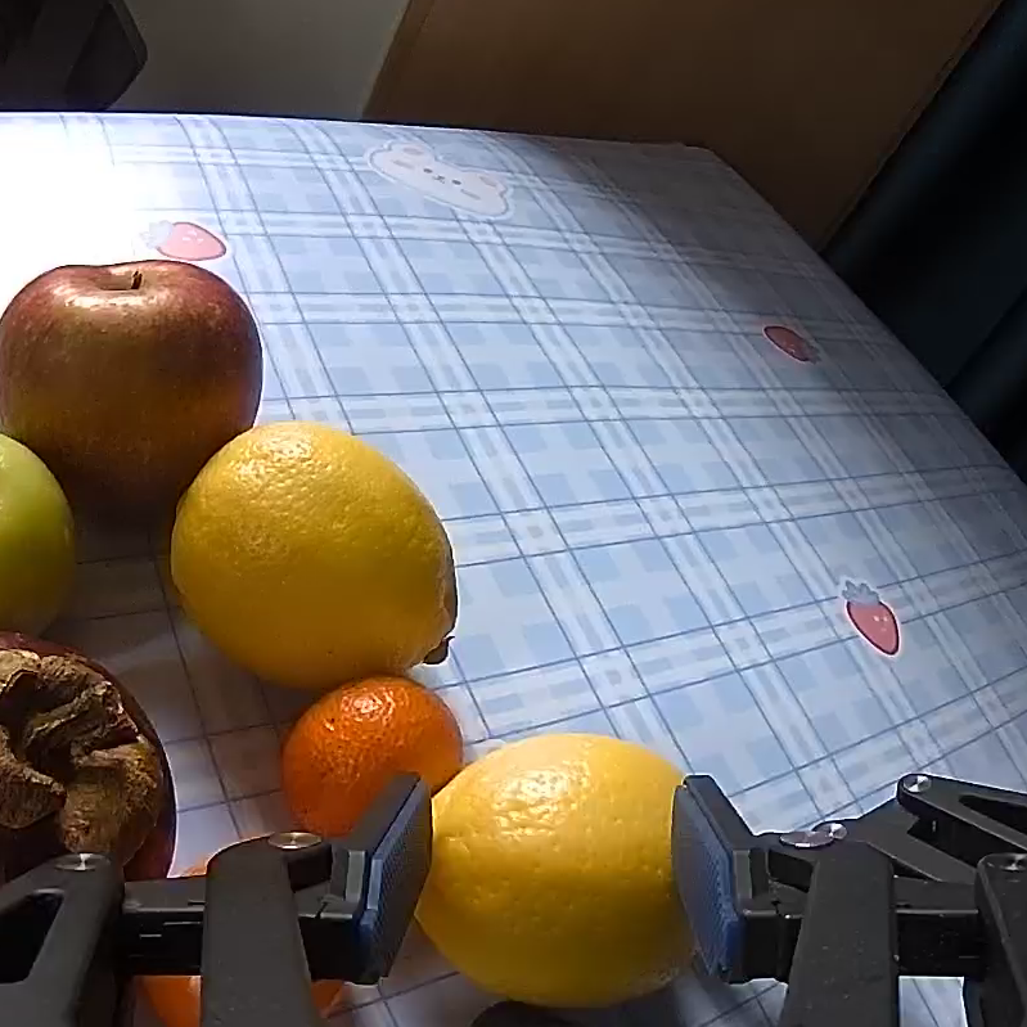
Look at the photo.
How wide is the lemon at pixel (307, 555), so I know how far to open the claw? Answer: 59 mm
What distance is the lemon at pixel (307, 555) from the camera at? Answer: 181 mm
